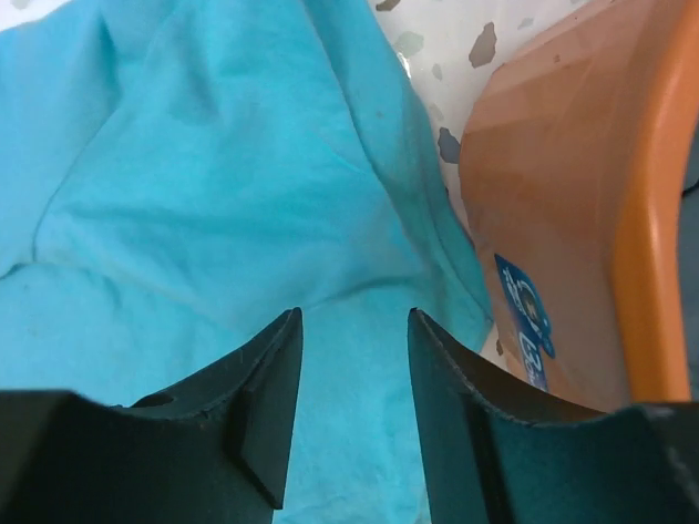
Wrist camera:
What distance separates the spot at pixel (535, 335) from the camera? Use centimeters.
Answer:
Roughly 17.2 centimeters
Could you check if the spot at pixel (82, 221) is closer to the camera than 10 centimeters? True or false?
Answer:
False
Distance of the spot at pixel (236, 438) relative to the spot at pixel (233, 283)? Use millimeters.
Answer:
Roughly 174 millimeters
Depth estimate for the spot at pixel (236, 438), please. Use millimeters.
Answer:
Roughly 72 millimeters
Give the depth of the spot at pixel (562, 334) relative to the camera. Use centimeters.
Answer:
Roughly 13.7 centimeters
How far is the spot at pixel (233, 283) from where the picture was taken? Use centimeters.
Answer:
Roughly 24.0 centimeters
